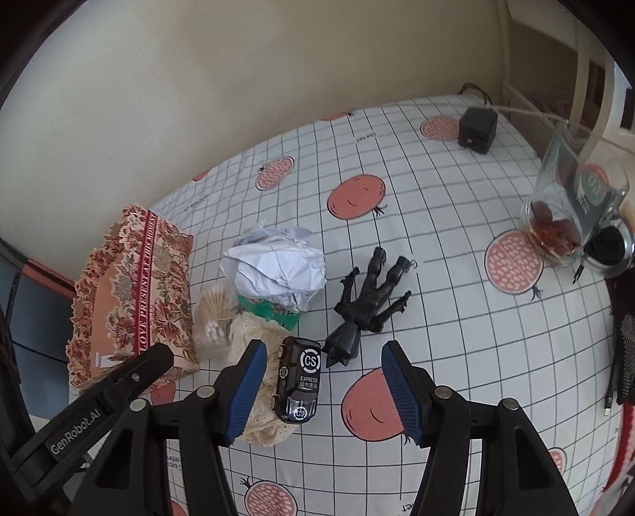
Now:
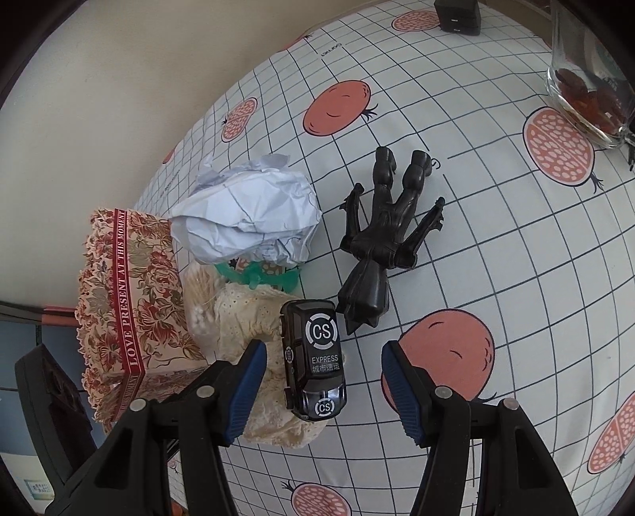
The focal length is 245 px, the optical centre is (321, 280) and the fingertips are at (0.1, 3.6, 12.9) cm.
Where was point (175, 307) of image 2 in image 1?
[183, 314]
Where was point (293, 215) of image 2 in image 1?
[309, 280]
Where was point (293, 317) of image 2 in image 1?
[293, 347]
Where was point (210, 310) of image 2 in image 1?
[223, 327]
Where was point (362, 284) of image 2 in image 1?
[344, 336]
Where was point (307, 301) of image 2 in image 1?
[303, 339]
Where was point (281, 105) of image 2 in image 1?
[313, 177]
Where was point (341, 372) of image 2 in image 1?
[317, 391]
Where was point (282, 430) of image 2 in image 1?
[261, 427]
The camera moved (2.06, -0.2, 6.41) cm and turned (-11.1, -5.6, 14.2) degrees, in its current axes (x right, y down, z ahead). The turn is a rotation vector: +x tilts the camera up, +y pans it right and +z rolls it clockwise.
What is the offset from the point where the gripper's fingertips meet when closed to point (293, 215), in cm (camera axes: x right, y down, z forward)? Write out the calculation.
Same point in image 1: (309, 280)
Lens distortion: small
Corrected for the turn = (309, 280) rotated by (11.1, 5.6, -14.2) degrees = (327, 232)
Shift in x = 327 - 293 = 34 px
Pixels from centre = 327 - 321 = 6 px
Depth = (focal length · move right - pixels from centre · move ahead) / shift = (245 · 2.06 - 6 · 6.41) / 34 = (504.7 - 38.46) / 34 = 466.24 / 34 = 13.7 cm
Right of the camera = (x - centre x) · depth / focal length = (293 - 321) · 13.7 / 245 = -1.6 cm
Down from the camera = (y - centre y) · depth / focal length = (215 - 280) · 13.7 / 245 = -3.6 cm
From the fingertips = (right, down, depth) - fingertips = (-1.6, -3.6, 13.7) - (0.1, 3.6, 12.9) = (-1.7, -7.2, 0.8) cm
Would the fingertips close on that exact spot? no
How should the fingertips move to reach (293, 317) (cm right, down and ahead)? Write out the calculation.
Same point in image 1: (293, 347)
Lens distortion: small
Corrected for the turn = (293, 347) rotated by (11.1, 5.6, -14.2) degrees = (328, 300)
Shift in x = 328 - 293 = 35 px
Pixels from centre = 328 - 321 = 7 px
Depth = (focal length · move right - pixels from centre · move ahead) / shift = (245 · 2.06 - 7 · 6.41) / 35 = (504.7 - 44.87) / 35 = 459.83 / 35 = 13.1 cm
Right of the camera = (x - centre x) · depth / focal length = (293 - 321) · 13.1 / 245 = -1.5 cm
Down from the camera = (y - centre y) · depth / focal length = (317 - 280) · 13.1 / 245 = 2.0 cm
From the fingertips = (right, down, depth) - fingertips = (-1.5, 2.0, 13.1) - (0.1, 3.6, 12.9) = (-1.6, -1.6, 0.2) cm
Would the fingertips close on that exact spot? maybe
